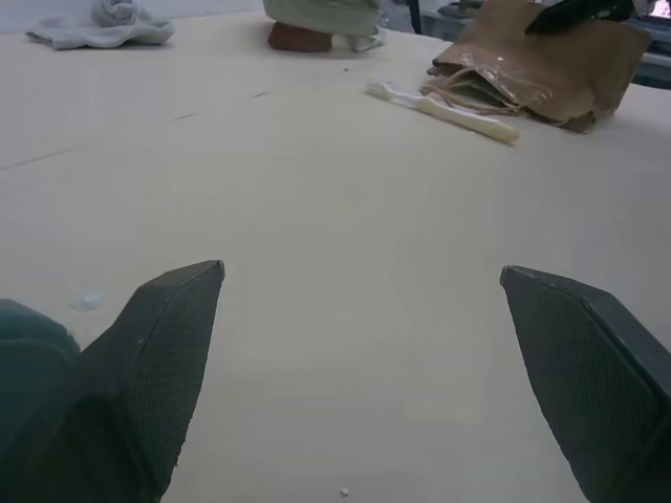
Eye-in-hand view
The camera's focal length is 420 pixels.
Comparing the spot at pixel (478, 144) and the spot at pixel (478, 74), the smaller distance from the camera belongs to the spot at pixel (478, 144).
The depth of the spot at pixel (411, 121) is 0.433 metres.
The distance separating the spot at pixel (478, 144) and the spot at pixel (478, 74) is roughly 0.160 metres.
